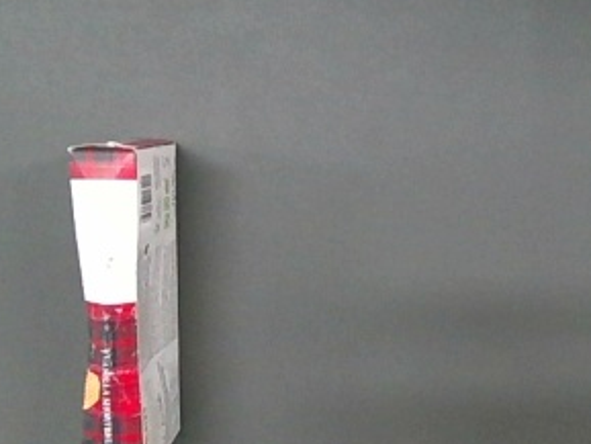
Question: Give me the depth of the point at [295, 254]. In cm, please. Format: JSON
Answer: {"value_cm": 54.0}

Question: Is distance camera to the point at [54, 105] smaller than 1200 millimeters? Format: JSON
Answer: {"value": true}

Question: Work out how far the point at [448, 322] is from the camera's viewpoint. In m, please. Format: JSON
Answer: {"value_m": 0.536}

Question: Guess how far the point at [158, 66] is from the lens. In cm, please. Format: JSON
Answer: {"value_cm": 53.2}

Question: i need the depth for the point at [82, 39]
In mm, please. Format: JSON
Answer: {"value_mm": 533}

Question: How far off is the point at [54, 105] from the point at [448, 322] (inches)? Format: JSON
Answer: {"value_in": 11.7}

